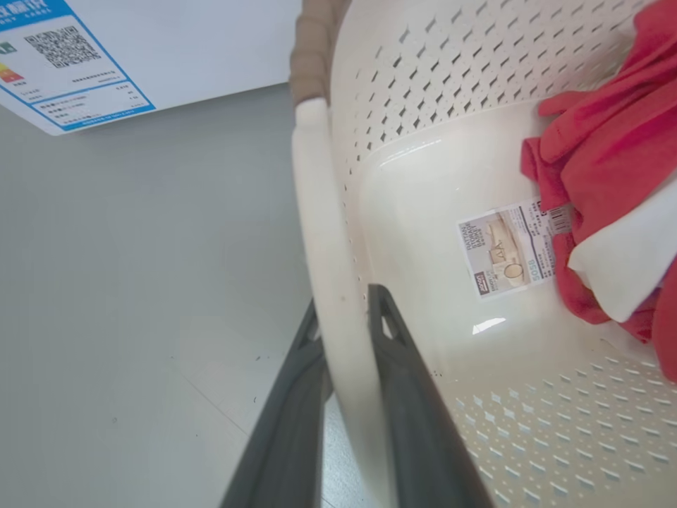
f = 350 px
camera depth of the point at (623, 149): 17.1cm
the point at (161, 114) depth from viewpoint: 22.5cm
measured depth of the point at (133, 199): 22.3cm
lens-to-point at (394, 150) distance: 21.8cm
